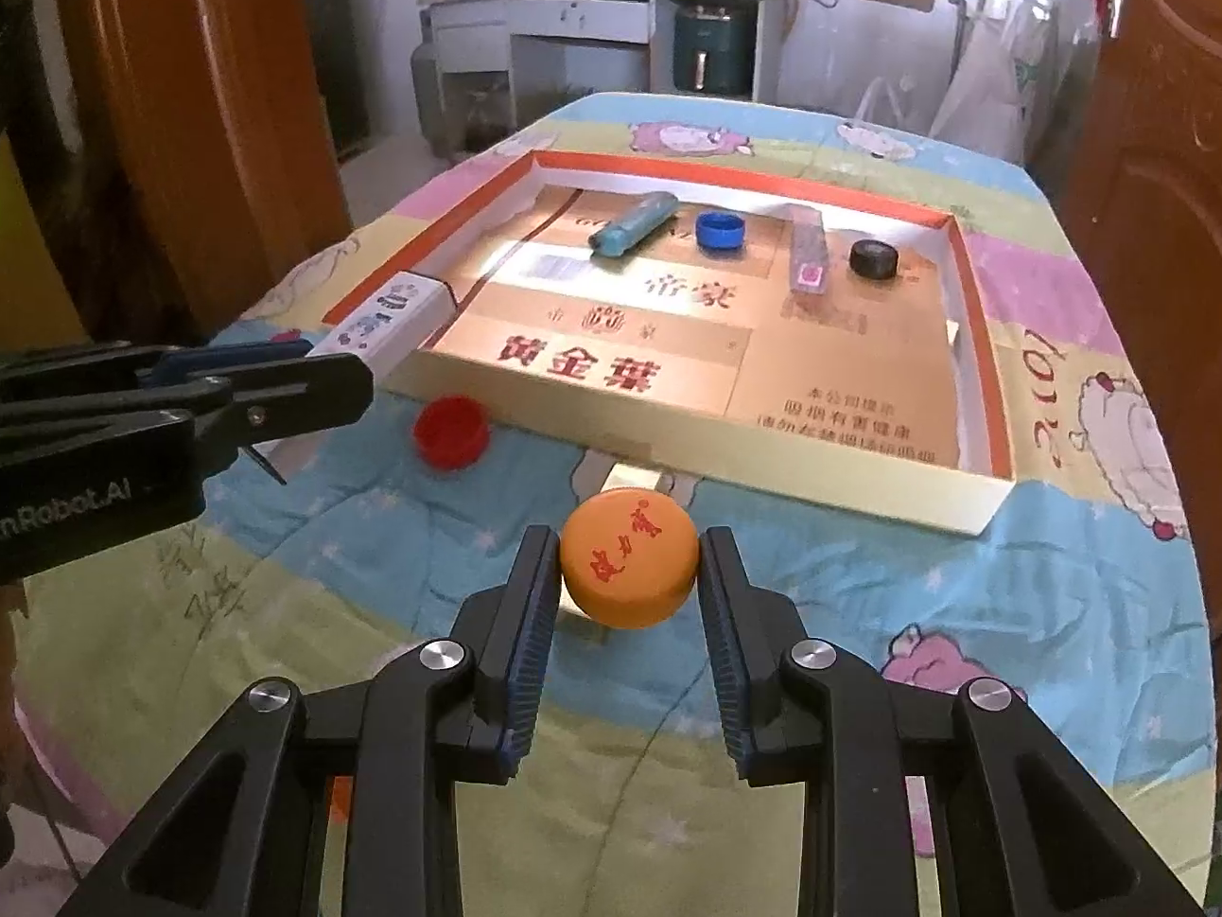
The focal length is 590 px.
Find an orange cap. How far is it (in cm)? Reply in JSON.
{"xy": [631, 568], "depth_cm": 11.4}
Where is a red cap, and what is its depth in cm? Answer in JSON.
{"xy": [451, 432], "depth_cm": 22.7}
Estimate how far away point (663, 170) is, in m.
0.38
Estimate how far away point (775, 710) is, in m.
0.07
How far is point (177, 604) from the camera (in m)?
0.17
